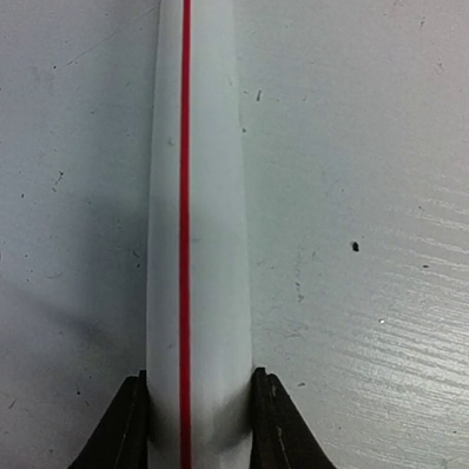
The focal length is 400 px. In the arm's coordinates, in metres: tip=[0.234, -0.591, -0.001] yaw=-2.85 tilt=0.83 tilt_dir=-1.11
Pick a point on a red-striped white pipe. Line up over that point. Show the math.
Red-striped white pipe: at (197, 294)
Where the gripper would land: (208, 390)
Offset right in the picture ≈ -0.002 m
Offset up in the picture ≈ 0.025 m
Picture right, in the arm's axes = (cos(yaw), sin(yaw)) = (cos(-2.85), sin(-2.85)) = (-0.958, -0.287)
Picture up, in the arm's axes = (-sin(yaw), cos(yaw)) = (0.287, -0.958)
Move = offset right · picture right + offset up · picture up = -0.002 · (-0.958, -0.287) + 0.025 · (0.287, -0.958) = (0.009, -0.023) m
Target = tip + move = (0.234, -0.591) + (0.009, -0.023) = (0.243, -0.614) m
Distance to move = √(0.009² + (-0.023)²) = 0.025 m
Lined up to begin with (within 0.02 m)? 0.025 ≥ 0.02, so no
